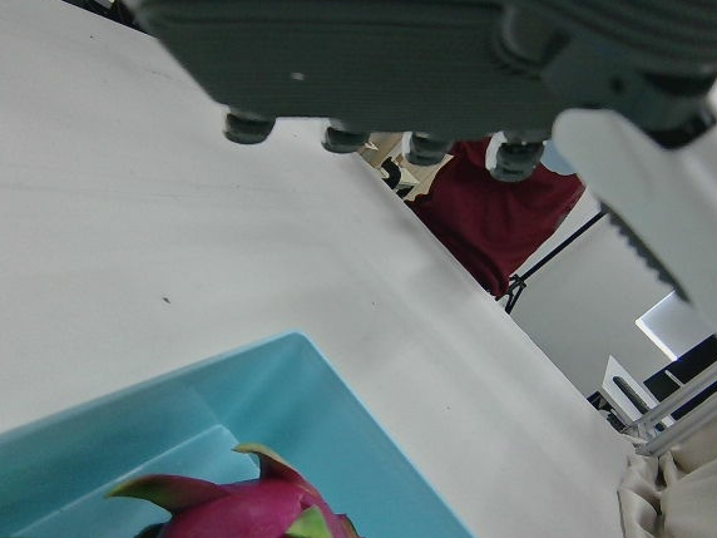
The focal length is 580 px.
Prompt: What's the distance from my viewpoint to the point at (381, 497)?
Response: The point at (381, 497) sits about 36.9 centimeters away.

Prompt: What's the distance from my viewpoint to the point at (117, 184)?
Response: The point at (117, 184) sits about 57.5 centimeters away.

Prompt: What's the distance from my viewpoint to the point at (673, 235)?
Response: The point at (673, 235) sits about 8.8 centimeters away.

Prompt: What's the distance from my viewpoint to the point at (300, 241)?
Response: The point at (300, 241) sits about 77.7 centimeters away.

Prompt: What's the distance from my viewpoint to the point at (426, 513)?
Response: The point at (426, 513) sits about 35.8 centimeters away.

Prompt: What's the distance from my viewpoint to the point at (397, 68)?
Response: The point at (397, 68) sits about 9.0 centimeters away.

